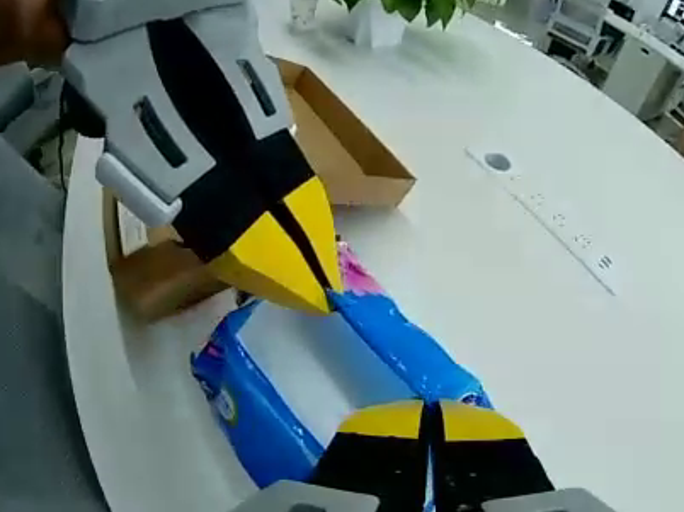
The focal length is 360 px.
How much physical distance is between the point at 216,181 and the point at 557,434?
32.5cm

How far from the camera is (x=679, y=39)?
2544mm

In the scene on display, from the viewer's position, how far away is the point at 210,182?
4.21 inches

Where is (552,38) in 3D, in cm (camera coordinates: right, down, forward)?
(176.5, -195.9, 235.6)

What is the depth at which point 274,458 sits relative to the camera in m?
0.12

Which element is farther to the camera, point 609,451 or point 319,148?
point 319,148

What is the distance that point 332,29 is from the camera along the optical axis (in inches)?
30.29

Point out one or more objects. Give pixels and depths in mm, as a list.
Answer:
- open brown cardboard shoe box (325, 140): 444 mm
- white table (621, 352): 294 mm

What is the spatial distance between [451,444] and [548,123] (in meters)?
0.67

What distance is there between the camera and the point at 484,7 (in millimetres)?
3711

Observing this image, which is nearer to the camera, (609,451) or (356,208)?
(609,451)

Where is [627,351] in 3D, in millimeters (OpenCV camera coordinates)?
(303, 115, 294)

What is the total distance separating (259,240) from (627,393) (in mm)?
377

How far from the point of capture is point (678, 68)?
1649 millimetres

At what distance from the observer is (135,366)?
11.35 inches

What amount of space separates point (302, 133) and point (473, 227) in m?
0.24

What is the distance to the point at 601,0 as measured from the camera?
3.06m

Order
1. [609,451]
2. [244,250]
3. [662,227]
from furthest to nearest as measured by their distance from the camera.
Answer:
[662,227] > [609,451] > [244,250]
